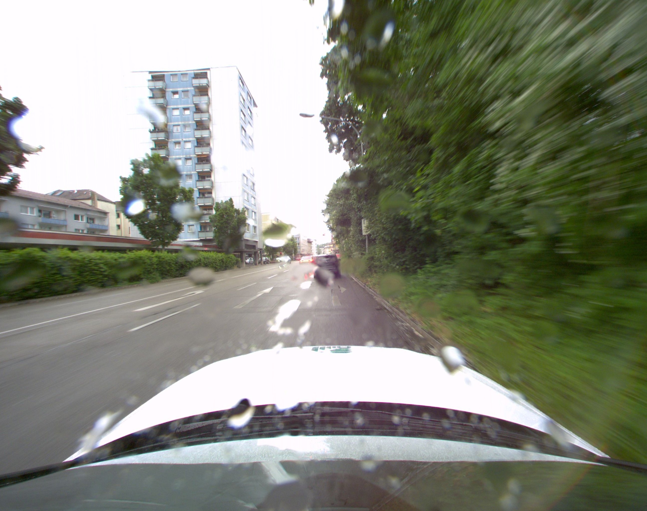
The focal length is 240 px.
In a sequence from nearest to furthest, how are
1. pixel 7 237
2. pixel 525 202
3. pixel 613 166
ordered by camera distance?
pixel 613 166 < pixel 525 202 < pixel 7 237

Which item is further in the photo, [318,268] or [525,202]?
[318,268]

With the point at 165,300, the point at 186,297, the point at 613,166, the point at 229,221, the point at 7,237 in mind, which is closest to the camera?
the point at 613,166

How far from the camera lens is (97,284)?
14.7 meters

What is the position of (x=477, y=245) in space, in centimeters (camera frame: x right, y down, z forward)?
(234, -13, 380)

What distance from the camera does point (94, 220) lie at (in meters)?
50.2

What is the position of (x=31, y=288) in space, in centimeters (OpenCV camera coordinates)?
(-1372, 157, 1120)

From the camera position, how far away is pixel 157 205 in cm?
2120

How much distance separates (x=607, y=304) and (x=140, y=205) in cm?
2982

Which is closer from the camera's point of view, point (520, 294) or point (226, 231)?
point (520, 294)

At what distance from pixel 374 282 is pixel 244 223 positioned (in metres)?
29.4

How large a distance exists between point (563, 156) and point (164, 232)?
1032 inches

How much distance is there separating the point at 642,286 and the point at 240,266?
39.6 meters

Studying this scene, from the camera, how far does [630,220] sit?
5.69 ft

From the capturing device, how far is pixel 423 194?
4221mm

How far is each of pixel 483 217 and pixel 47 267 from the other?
59.0ft

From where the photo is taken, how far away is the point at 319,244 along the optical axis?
606 inches

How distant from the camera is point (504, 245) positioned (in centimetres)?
359

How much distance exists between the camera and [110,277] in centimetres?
1595

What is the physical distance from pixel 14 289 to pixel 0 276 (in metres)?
0.80

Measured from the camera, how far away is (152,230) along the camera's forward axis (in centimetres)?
2122

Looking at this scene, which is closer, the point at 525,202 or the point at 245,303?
the point at 525,202

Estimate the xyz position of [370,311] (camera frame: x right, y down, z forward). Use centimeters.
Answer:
(113, 153, 653)
